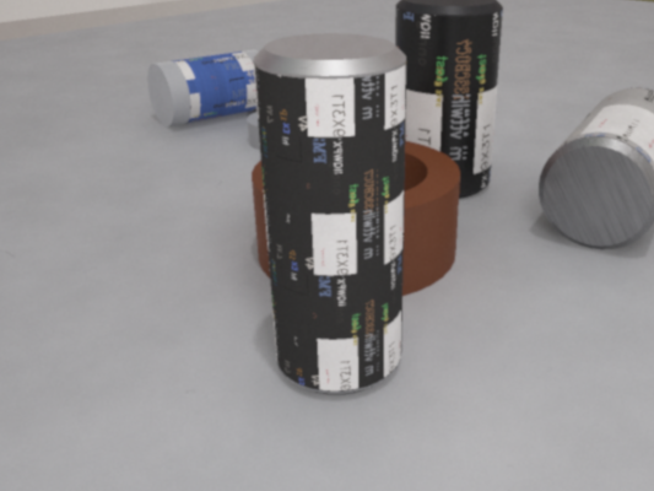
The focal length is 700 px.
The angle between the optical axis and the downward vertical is 62°.
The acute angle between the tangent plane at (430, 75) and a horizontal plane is 90°.
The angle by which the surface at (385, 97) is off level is 90°.
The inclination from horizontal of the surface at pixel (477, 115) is 90°.
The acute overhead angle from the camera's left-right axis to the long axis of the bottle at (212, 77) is 34°.
